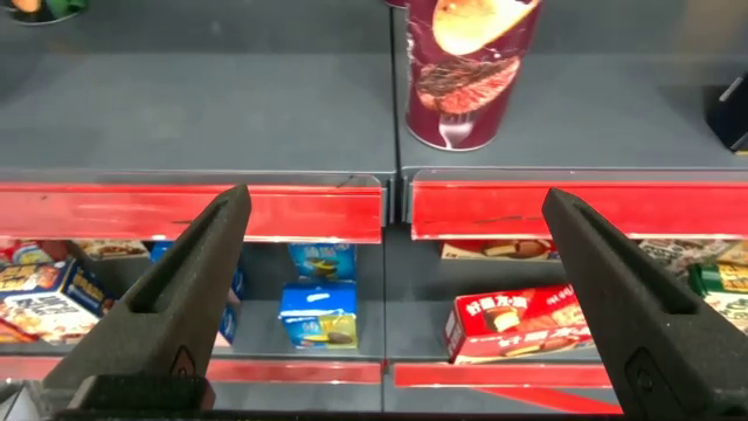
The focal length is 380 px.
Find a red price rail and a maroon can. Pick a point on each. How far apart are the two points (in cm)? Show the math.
Red price rail: pixel (469, 204), depth ≈ 24.3 cm
Maroon can: pixel (469, 34), depth ≈ 19.4 cm
Offset across the image ≈ 8.7 cm
Depth offset = 24.3 - 19.4 = 4.9 cm
Straight-line distance = √(offset across the image² + depth offset²) = √(8.7² + 4.9²) = 10.0 cm
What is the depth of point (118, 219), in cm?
25.4
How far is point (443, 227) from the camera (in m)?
0.25
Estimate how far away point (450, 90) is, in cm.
22.0
